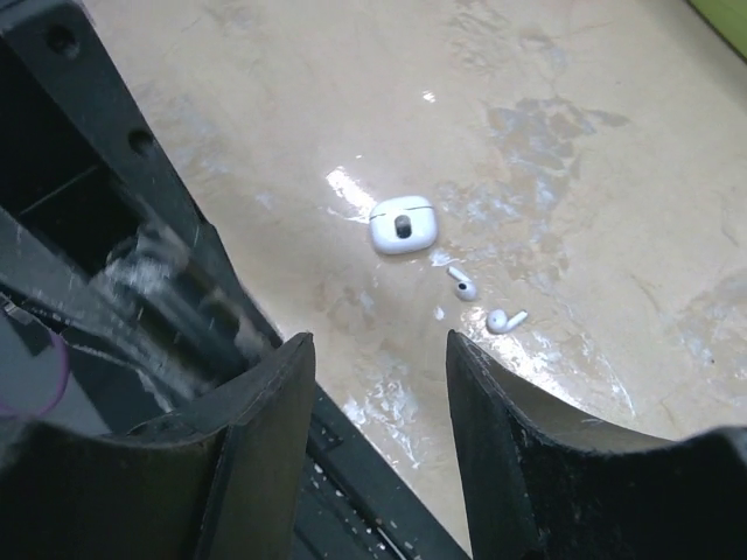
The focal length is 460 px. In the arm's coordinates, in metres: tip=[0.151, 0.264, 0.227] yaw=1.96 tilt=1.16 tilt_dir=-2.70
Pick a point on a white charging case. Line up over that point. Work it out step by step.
White charging case: at (403, 226)
Spot straight below the gripper: (416, 387)
Gap right in the picture ~ -0.005 m
Gap up in the picture ~ 0.121 m
Picture right, in the arm's axes = (cos(yaw), sin(yaw)) = (cos(1.96), sin(1.96)) = (-0.379, 0.925)
Picture up, in the arm's axes = (-sin(yaw), cos(yaw)) = (-0.925, -0.379)
Move = gap right * picture right + gap up * picture up = -0.005 * (-0.379, 0.925) + 0.121 * (-0.925, -0.379) = (-0.110, -0.050) m
Target = tip + move = (0.151, 0.264) + (-0.110, -0.050) = (0.041, 0.214) m
Length of the move = sqrt((-0.110)**2 + (-0.050)**2) = 0.121 m
Lined up already (within 0.02 m)? 0.121 >= 0.02, so no
